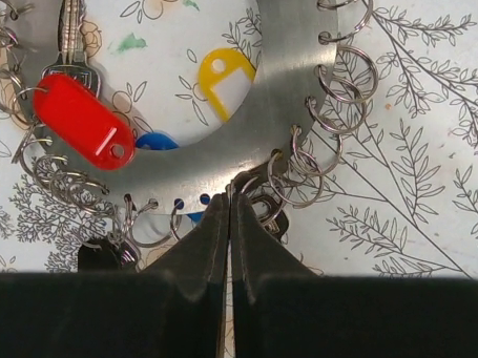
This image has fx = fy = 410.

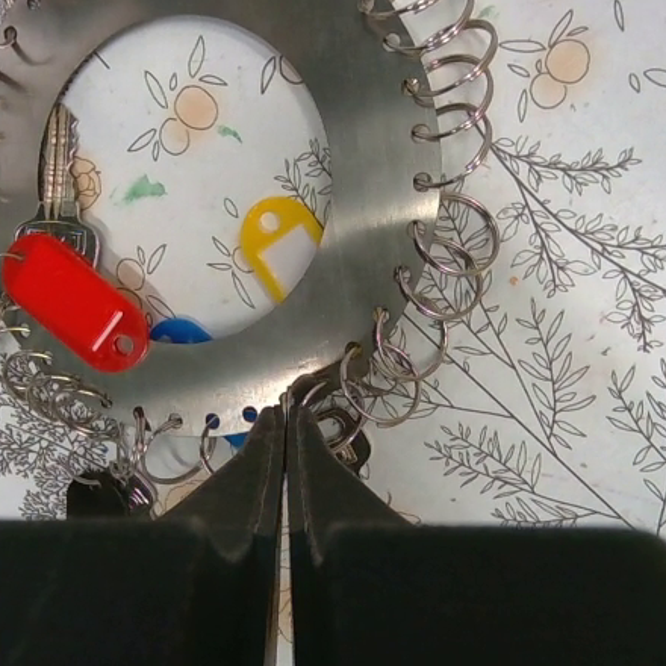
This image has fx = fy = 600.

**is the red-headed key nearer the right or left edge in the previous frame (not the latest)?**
left

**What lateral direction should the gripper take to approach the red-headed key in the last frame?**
left

